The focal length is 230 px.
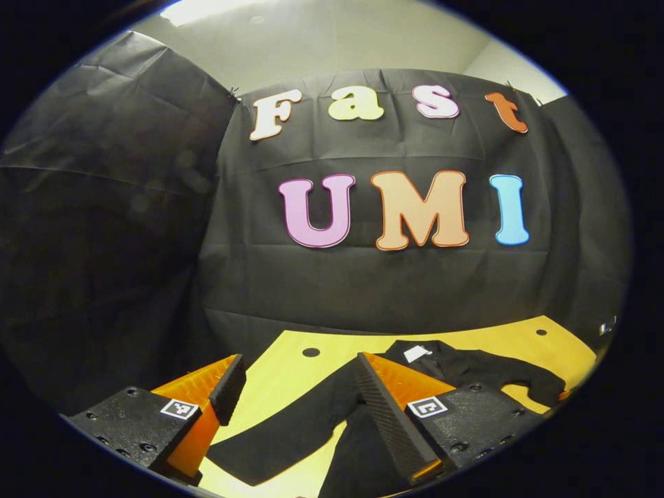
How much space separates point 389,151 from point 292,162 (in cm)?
37.5

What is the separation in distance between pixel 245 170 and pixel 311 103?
0.47m

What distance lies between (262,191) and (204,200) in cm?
25.5

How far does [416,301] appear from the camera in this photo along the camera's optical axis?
2.332ft

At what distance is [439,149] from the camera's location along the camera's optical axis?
2.203 ft

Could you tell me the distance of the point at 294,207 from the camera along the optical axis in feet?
2.62

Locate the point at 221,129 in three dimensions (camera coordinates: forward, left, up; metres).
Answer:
(0.825, 0.514, 0.674)

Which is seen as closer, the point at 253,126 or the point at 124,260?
the point at 124,260

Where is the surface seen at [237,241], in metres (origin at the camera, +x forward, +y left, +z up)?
(0.842, 0.387, 0.035)

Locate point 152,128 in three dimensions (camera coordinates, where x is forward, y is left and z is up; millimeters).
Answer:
(423, 560, 458)

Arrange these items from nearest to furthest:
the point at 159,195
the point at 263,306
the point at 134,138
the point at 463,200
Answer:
1. the point at 134,138
2. the point at 159,195
3. the point at 463,200
4. the point at 263,306

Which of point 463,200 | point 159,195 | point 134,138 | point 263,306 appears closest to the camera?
point 134,138

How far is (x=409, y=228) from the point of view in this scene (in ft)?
2.31

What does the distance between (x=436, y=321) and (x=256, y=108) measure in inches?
52.22

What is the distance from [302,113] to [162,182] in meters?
0.67

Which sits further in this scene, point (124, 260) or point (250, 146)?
point (250, 146)

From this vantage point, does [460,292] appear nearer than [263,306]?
Yes

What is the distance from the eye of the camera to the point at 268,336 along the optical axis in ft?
2.67

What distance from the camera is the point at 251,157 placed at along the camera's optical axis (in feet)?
2.75

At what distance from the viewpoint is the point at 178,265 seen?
637 mm

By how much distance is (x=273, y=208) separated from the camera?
81.5 centimetres

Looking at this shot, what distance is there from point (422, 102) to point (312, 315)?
3.607 ft

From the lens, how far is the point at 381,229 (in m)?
0.73
